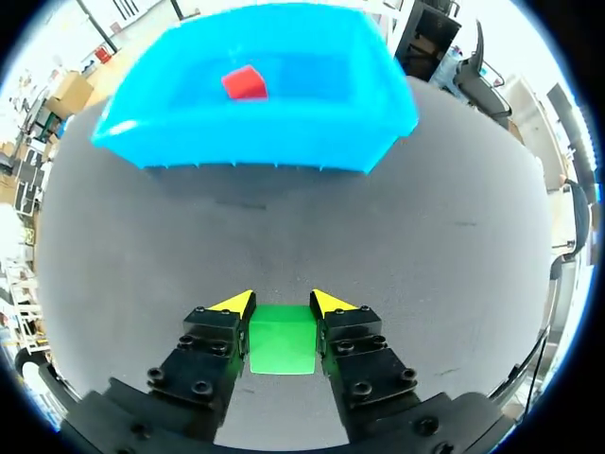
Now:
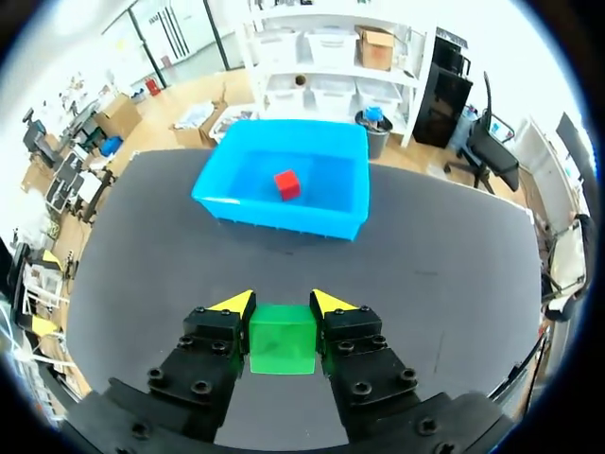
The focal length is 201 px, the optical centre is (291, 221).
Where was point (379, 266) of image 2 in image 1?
[413, 214]
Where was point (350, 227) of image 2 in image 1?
[373, 144]
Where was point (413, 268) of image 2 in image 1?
[456, 216]
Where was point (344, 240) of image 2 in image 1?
[355, 173]
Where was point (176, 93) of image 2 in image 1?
[127, 53]
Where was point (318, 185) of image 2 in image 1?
[296, 89]
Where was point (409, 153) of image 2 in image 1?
hidden
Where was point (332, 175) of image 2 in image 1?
[317, 75]
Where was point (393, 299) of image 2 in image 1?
[435, 267]
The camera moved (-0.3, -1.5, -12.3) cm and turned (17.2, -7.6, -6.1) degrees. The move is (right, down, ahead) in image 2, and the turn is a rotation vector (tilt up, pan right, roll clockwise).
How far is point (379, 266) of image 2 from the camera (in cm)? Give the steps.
In image 1: (413, 214)
Lens distortion: too large to triangulate
Depth ≈ 24.2 cm
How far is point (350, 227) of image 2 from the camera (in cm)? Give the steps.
In image 1: (373, 144)
Lens distortion: too large to triangulate
Depth ≈ 23.0 cm
